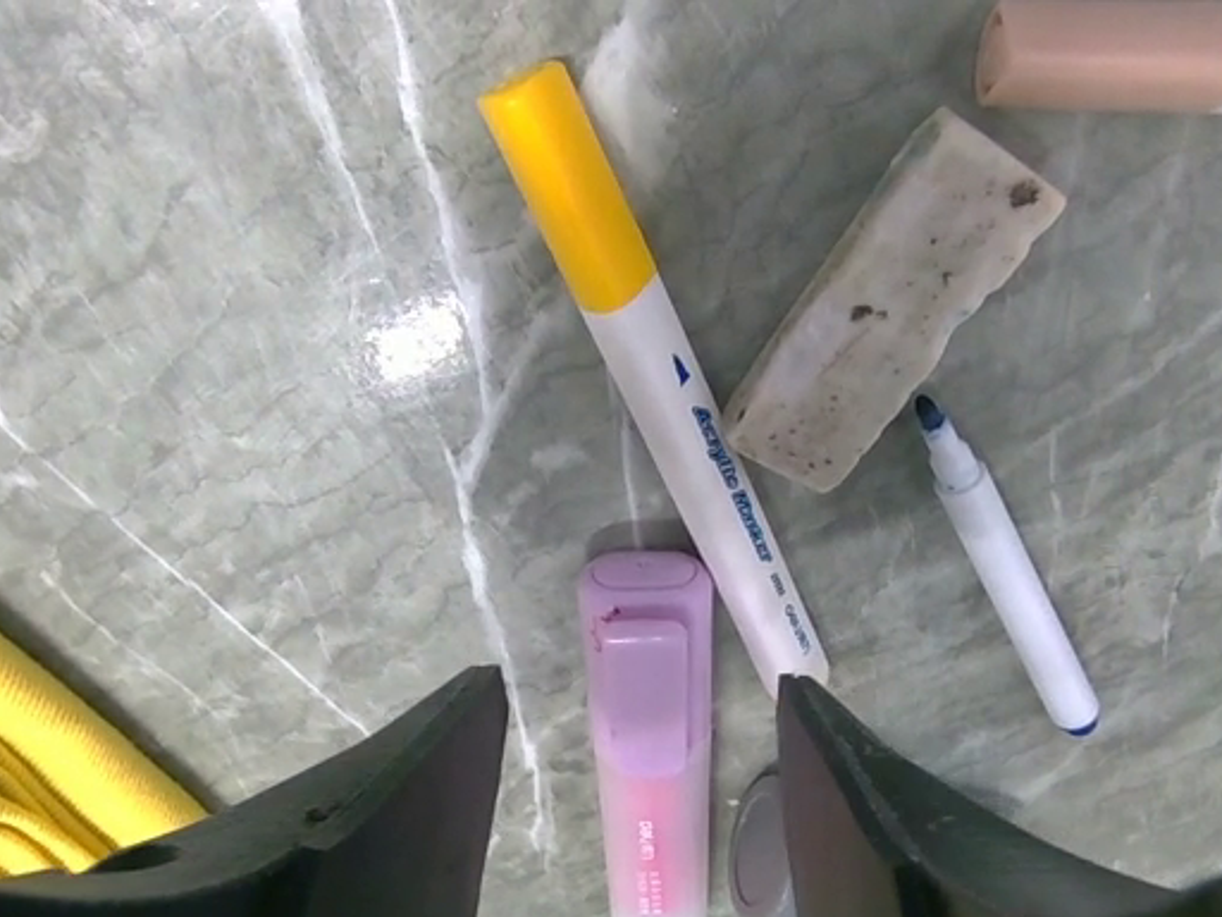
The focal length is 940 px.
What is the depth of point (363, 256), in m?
0.136
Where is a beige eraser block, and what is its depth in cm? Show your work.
Position in the image: (953, 216)
Edges: (758, 460), (1004, 152)
Size in pixels = √((1004 − 758)² + (460 − 152)²) = 394 px
Actual size ≈ 5.4 cm
Distance from the camera = focal length × actual size / size in pixels = 940 × 5.4 / 394 = 12.9 cm
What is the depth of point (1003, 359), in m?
0.148
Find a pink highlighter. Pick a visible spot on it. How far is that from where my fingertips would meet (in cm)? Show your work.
Where the fingertips would meet: pixel (639, 690), depth ≈ 14.9 cm
Pink highlighter: pixel (645, 602), depth ≈ 16.2 cm
Forward = object depth − fingertip depth = 16.2 − 14.9 = 1.3 cm
Right of the fingertips ≈ 0.0 cm
Down from the fingertips ≈ -1.4 cm
Distance = √(forward² + right² + down²) = √(1.3² + 0.0² + (-1.4)²) = 1.9 cm
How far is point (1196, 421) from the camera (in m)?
0.156
